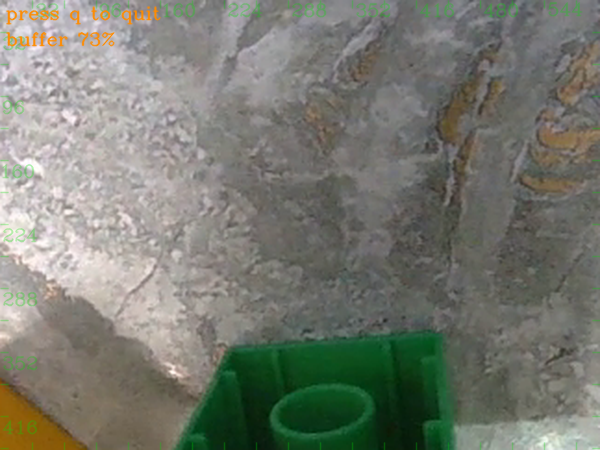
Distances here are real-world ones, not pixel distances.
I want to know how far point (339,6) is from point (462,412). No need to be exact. approximately 6 cm
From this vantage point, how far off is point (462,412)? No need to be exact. approximately 10 cm
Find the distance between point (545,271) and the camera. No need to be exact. approximately 10 cm
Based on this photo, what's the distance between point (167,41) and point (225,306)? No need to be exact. approximately 4 cm
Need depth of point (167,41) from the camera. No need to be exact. approximately 10 cm
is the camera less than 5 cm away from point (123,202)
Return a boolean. false
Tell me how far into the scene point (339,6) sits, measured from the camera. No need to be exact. approximately 9 cm
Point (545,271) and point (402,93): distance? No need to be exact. approximately 3 cm
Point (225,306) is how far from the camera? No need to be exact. approximately 11 cm
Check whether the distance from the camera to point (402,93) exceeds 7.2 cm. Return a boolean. true
